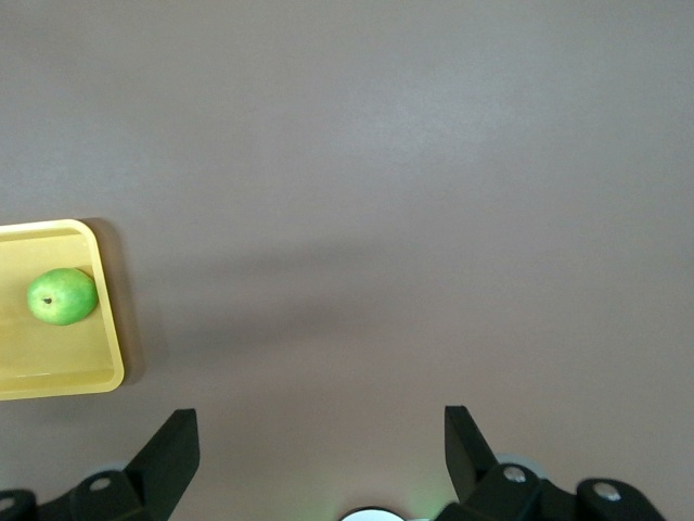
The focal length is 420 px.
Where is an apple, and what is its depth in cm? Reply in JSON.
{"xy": [61, 297], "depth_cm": 56.8}
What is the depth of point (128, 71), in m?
0.557
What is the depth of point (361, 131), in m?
0.559
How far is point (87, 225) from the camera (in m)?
0.603
